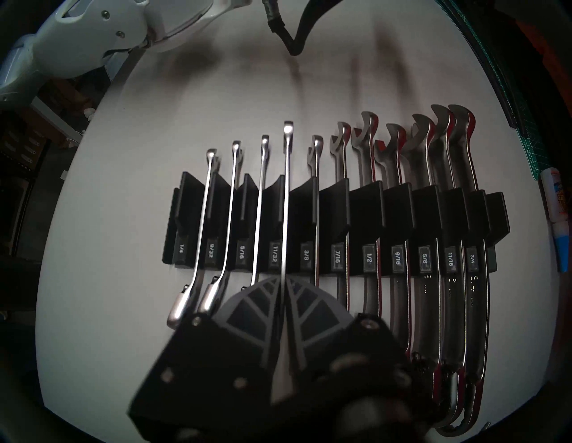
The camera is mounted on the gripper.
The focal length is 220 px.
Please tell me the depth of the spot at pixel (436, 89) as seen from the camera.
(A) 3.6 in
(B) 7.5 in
(B)
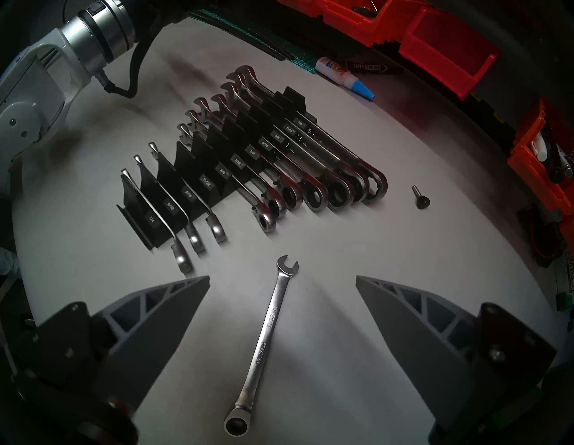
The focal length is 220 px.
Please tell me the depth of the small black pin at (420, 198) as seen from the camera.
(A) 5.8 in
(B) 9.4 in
(B)
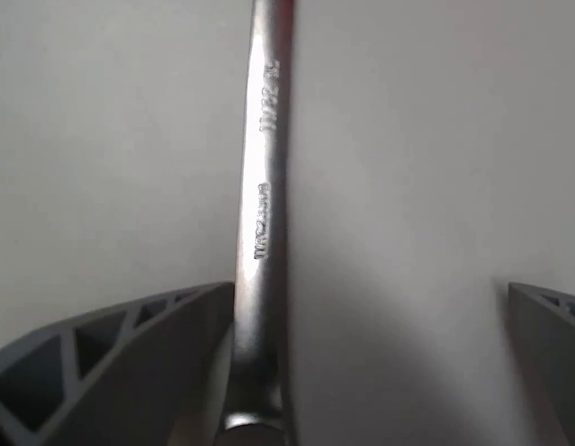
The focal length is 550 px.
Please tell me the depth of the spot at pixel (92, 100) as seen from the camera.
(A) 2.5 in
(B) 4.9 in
(B)
